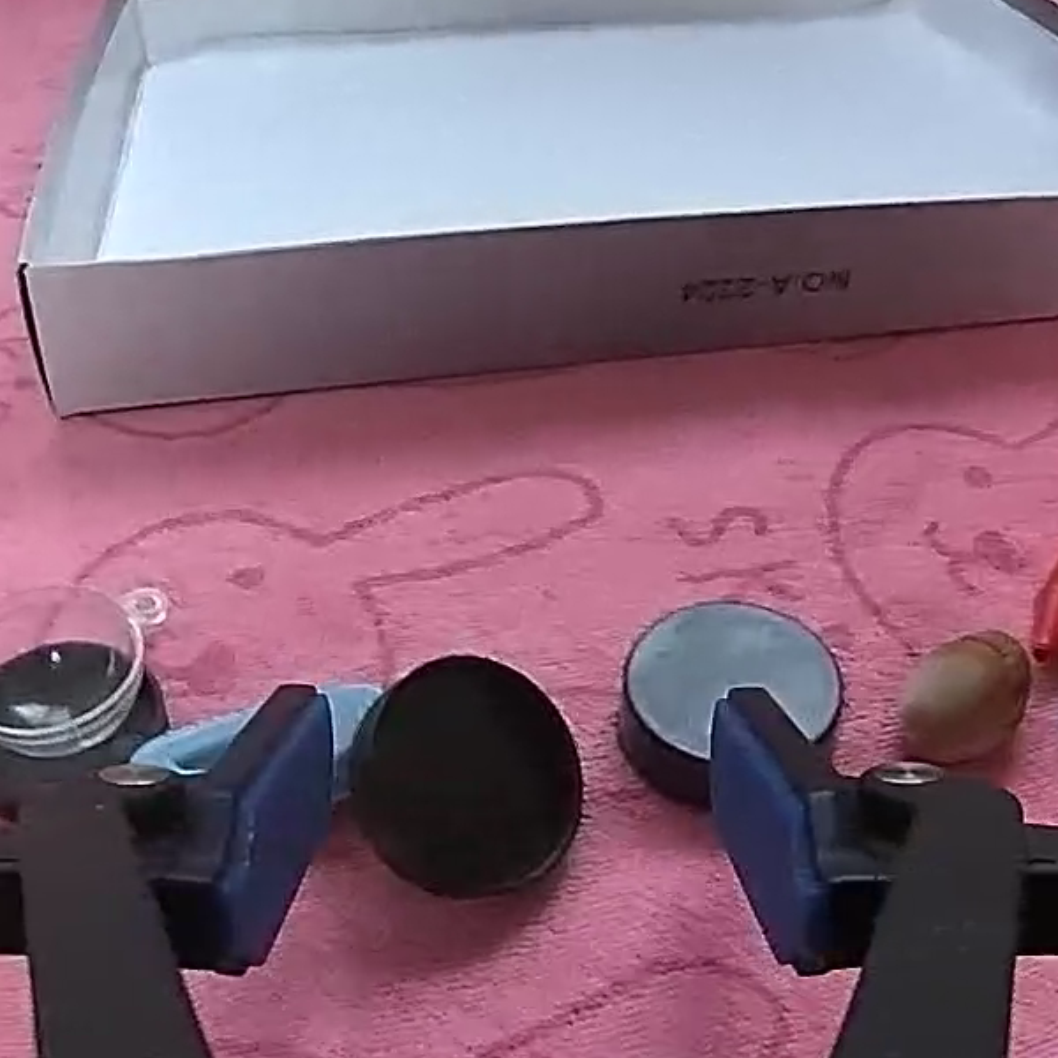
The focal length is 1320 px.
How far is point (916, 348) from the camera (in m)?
0.286
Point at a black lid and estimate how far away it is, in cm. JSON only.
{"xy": [468, 778], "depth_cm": 16.9}
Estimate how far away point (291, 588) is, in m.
0.226
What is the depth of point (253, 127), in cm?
38.7
